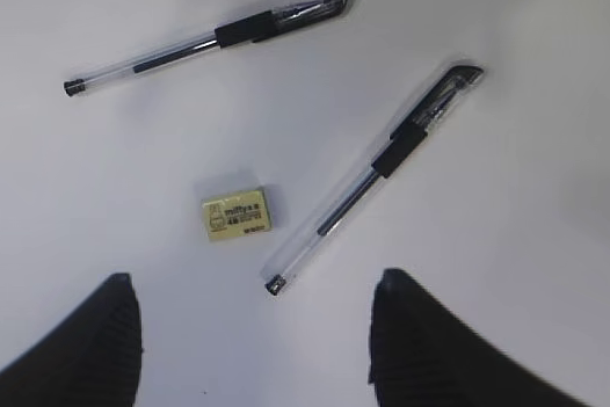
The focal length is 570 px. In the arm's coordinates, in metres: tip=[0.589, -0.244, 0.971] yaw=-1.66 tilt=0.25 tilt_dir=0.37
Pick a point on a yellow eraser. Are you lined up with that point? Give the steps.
Yellow eraser: at (238, 213)
Going straight down, the gripper lands at: (284, 149)
Gap right in the image ~ -0.022 m
Gap up in the image ~ -0.031 m
Image right, in the arm's axes = (cos(yaw), sin(yaw)) = (cos(-1.66), sin(-1.66)) = (-0.089, -0.996)
Image up, in the arm's axes = (-sin(yaw), cos(yaw)) = (0.996, -0.089)
Move = gap right * image right + gap up * image up = -0.022 * (-0.089, -0.996) + (-0.031) * (0.996, -0.089) = (-0.029, 0.025) m
Target = tip + move = (0.589, -0.244) + (-0.029, 0.025) = (0.560, -0.219) m
Distance to move = sqrt((-0.029)**2 + 0.025**2) = 0.038 m
Lined up (within 0.02 m)? 0.038 >= 0.02, so no
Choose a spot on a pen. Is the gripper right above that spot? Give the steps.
Pen: at (459, 77)
Going straight down, the gripper lands at: (284, 149)
Gap right in the image ~ 0.084 m
Gap up in the image ~ 0.037 m
Image right, in the arm's axes = (cos(yaw), sin(yaw)) = (cos(-1.66), sin(-1.66)) = (-0.089, -0.996)
Image up, in the arm's axes = (-sin(yaw), cos(yaw)) = (0.996, -0.089)
Move = gap right * image right + gap up * image up = 0.084 * (-0.089, -0.996) + 0.037 * (0.996, -0.089) = (0.029, -0.087) m
Target = tip + move = (0.589, -0.244) + (0.029, -0.087) = (0.618, -0.331) m
Distance to move = sqrt(0.029**2 + (-0.087)**2) = 0.092 m
Lined up (within 0.02 m)? 0.092 >= 0.02, so no
